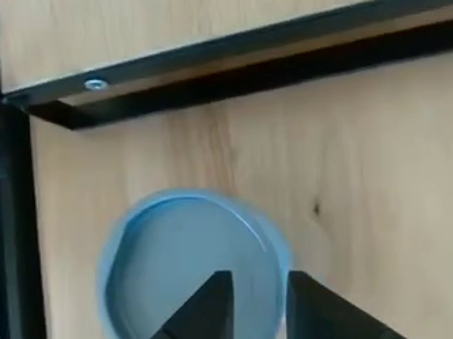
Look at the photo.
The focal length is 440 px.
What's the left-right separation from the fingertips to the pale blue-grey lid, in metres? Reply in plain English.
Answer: It comes to 0.022 metres to the left.
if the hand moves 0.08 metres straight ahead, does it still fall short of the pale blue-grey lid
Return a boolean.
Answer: false
